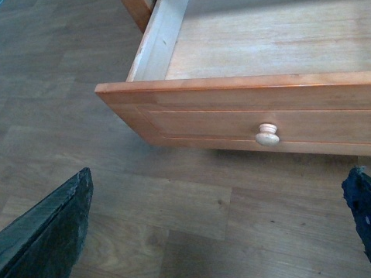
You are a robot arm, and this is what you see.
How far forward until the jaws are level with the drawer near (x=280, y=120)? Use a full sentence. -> Counting only the direction the gripper points, the drawer near (x=280, y=120) is ahead of the jaw tips by 19.0 cm.
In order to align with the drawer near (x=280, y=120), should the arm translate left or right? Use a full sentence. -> Measured against the claw, the drawer near (x=280, y=120) lies right.
